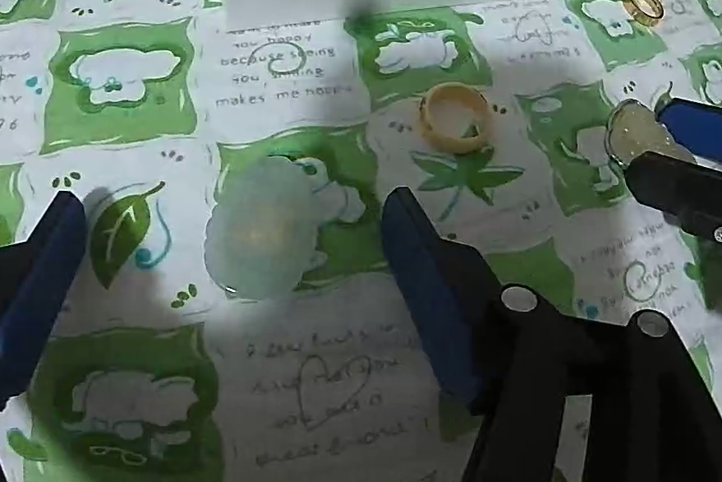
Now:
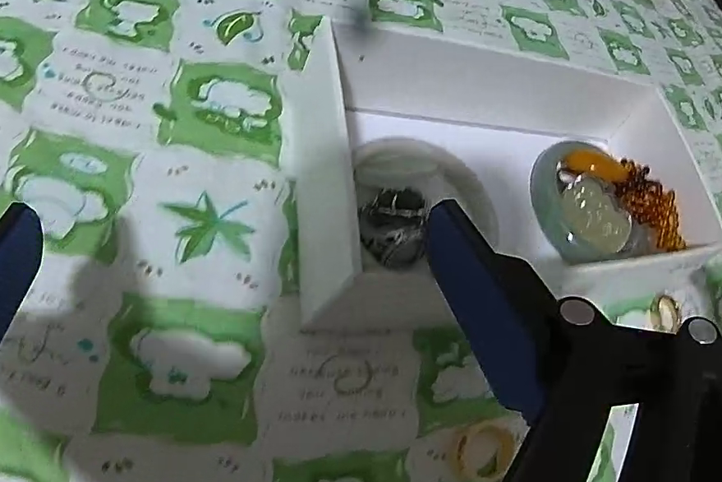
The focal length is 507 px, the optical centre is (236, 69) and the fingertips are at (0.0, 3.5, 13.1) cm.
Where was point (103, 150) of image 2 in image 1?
out of view
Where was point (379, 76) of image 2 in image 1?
out of view
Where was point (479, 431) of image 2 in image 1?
[441, 92]
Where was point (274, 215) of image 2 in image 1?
out of view
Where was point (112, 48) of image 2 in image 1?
out of view
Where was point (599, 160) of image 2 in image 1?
out of view
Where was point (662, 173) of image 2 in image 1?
out of view
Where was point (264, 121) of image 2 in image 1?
out of view
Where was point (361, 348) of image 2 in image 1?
[291, 36]
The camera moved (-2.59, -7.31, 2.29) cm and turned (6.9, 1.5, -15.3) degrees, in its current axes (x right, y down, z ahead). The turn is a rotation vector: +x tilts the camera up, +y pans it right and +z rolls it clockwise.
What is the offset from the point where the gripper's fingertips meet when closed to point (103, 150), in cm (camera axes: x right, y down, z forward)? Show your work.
Same point in image 1: out of view, so can't triangulate
Estimated depth ≈ 17.1 cm
Right of the camera = (x − centre x) × depth ÷ focal length = (103 − 236) × 17.1 ÷ 507 = -4.5 cm
Down from the camera = (y − centre y) × depth ÷ focal length = (150 − 69) × 17.1 ÷ 507 = 2.7 cm
Offset = (right, down, depth) − fingertips = (-4.5, 2.7, 17.1) − (0.0, 3.5, 13.1) = (-4.5, -0.8, 4.0) cm
Would closing now pinch that exact spot? no
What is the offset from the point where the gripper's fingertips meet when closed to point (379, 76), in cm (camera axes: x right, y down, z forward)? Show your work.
Same point in image 1: out of view, so can't triangulate
Estimated depth ≈ 19.1 cm
Right of the camera = (x − centre x) × depth ÷ focal length = (379 − 236) × 19.1 ÷ 507 = 5.4 cm
Down from the camera = (y − centre y) × depth ÷ focal length = (76 − 69) × 19.1 ÷ 507 = 0.3 cm
Offset = (right, down, depth) − fingertips = (5.4, 0.3, 19.1) − (0.0, 3.5, 13.1) = (5.4, -3.2, 6.0) cm
Would closing now pinch that exact spot? no
